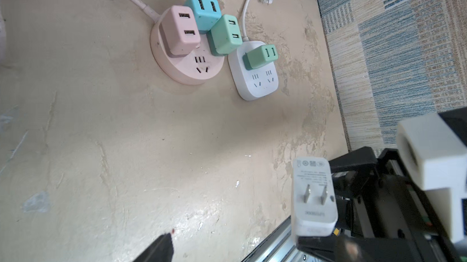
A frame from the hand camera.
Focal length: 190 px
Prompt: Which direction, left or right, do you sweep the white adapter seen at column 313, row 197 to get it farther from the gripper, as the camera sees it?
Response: Right.

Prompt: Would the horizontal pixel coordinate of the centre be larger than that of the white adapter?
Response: No.

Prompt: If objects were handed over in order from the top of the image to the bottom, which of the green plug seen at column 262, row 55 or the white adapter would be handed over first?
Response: The green plug.

